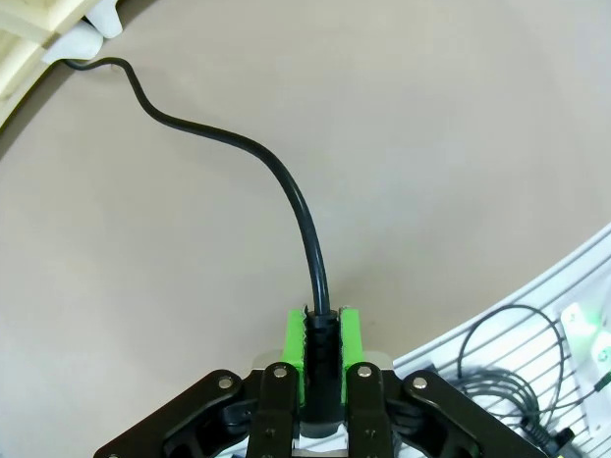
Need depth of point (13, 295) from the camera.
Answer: Approx. 33.1 centimeters
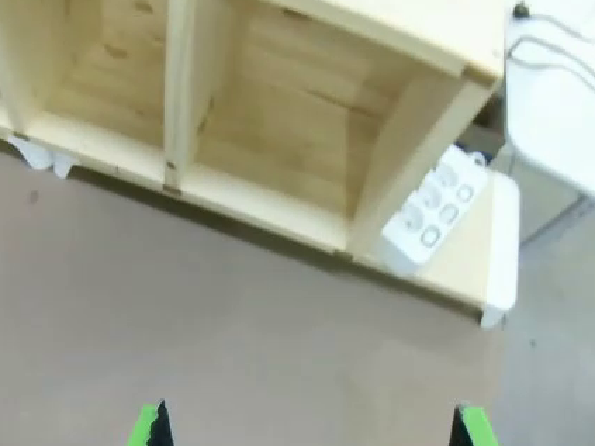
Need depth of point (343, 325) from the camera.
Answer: Approx. 55.4 centimeters
